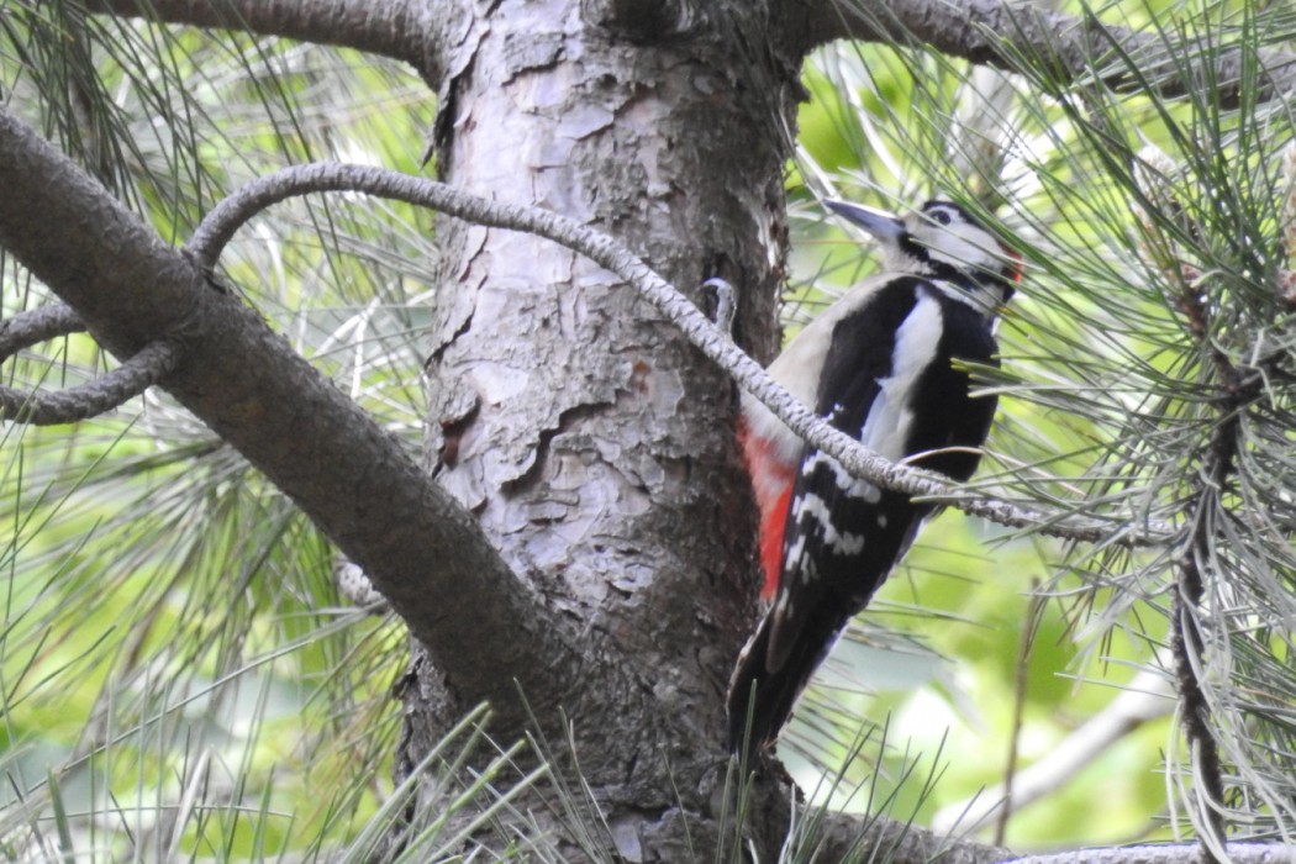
Operator: Checking: how far is the woodpecker near (880, 411) from my camera right now? Report lengths in inches. Round it.
Robot: Approximately 33in.
Operator: What's farther from the viewpoint: the point at (1197, 449) or the point at (488, 398)?
Robot: The point at (488, 398).
Operator: The point at (58, 69) — depth? Report lengths in inches. Round it.
Robot: Approximately 26in.
Operator: The point at (106, 120) — depth? Report lengths in inches. Round it.
Robot: Approximately 26in.
Operator: What is the Euclidean distance between the woodpecker near (880, 411) and the point at (106, 120)? Report lengths in inches. Round it.
Robot: Approximately 13in.
Operator: Distance of the point at (488, 398) relative to the point at (1197, 449)? Report lengths in inches. Round it.
Robot: Approximately 9in.
